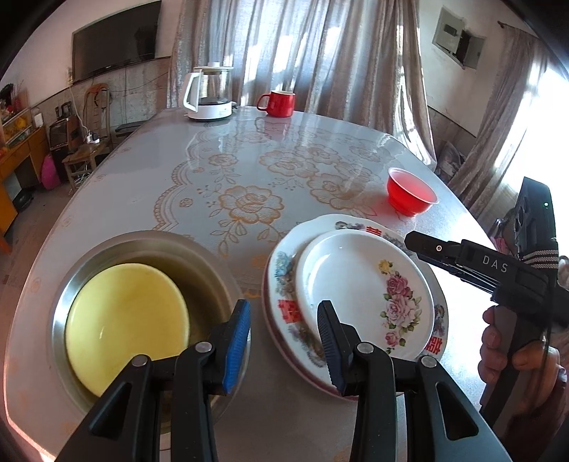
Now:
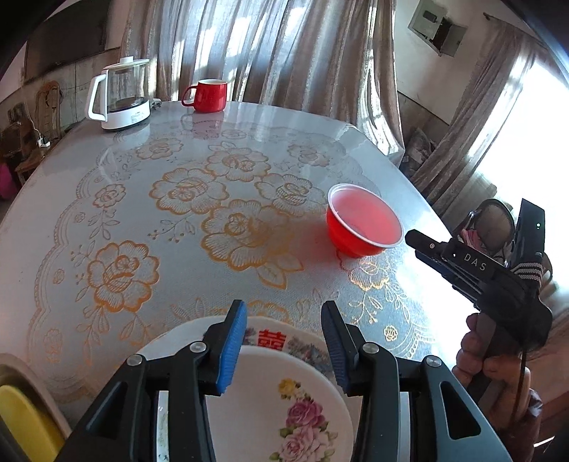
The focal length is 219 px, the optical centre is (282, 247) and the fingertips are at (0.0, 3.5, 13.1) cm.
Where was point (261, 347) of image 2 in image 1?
[369, 235]
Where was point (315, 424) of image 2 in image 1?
[404, 294]
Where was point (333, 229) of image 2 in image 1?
[393, 193]
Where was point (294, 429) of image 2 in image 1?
[392, 295]
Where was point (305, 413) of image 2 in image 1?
[397, 285]
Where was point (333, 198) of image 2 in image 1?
[392, 173]
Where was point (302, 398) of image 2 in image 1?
[394, 275]
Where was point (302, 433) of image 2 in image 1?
[397, 299]
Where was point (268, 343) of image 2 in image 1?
[372, 232]
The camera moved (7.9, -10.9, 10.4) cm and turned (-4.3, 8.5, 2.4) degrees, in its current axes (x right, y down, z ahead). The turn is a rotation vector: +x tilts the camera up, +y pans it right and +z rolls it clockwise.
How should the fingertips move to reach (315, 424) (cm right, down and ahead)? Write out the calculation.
Same point in image 1: (404, 294)
Lens distortion: too large to triangulate
Depth ≈ 12.8 cm
Right of the camera ≈ 2.6 cm
Down from the camera ≈ 13.8 cm
From the fingertips = (right, down, depth) − fingertips = (2.6, 13.8, 12.8) − (0.0, 3.5, 13.1) = (2.6, 10.3, -0.3) cm
Between the fingers? no
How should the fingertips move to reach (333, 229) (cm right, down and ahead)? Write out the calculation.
Same point in image 1: (393, 193)
Lens distortion: too large to triangulate
Depth ≈ 25.4 cm
Right of the camera ≈ 6.1 cm
Down from the camera ≈ -2.2 cm
From the fingertips = (right, down, depth) − fingertips = (6.1, -2.2, 25.4) − (0.0, 3.5, 13.1) = (6.1, -5.7, 12.3) cm
Between the fingers? no
